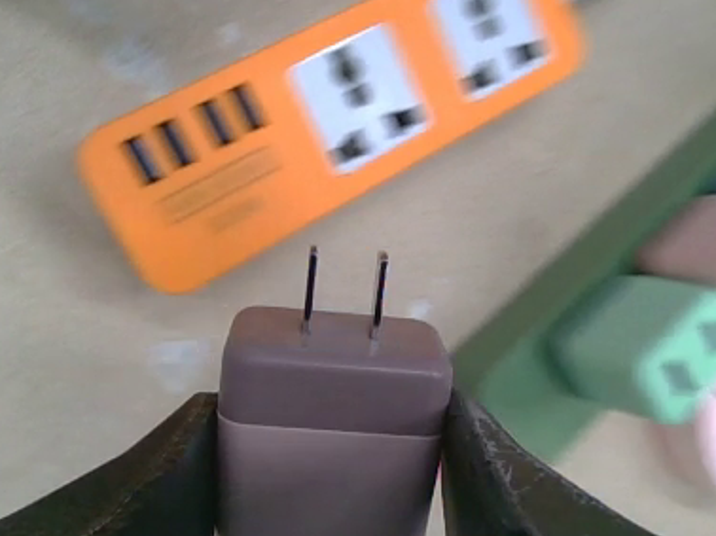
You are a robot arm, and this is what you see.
camera to the orange power strip at <328, 107> distance pls
Answer in centimeters. A rough figure will do. Leave out the unit.

21

the camera and the green power strip at <518, 362> less than 50 centimeters apart? Reply YES or NO.

YES

What's the length of the vector from the green power strip at <518, 362> to the brown plug at <332, 438> (centimeters)? A rough figure will do. Leave out the unit.

14

Distance from camera to the brown plug at <332, 438>: does it exceed 20 centimeters? Reply YES or NO.

NO

Which of the spot at pixel <25, 421> and the spot at pixel <442, 247> is at the front, depth-wise?

spot at pixel <25, 421>

Determine whether the spot at pixel <447, 508> is positioned at a distance of less than 6 centimeters from the camera. Reply YES or NO.

NO

What's the range from the camera to the spot at pixel <652, 525> (centimeters)? A rough figure will do. Leave out the unit.

32

Give the range difference of the spot at pixel <572, 12> relative to the spot at pixel <419, 27>. Answer in centimeters. A rough figure will do. Leave out the unit.

6

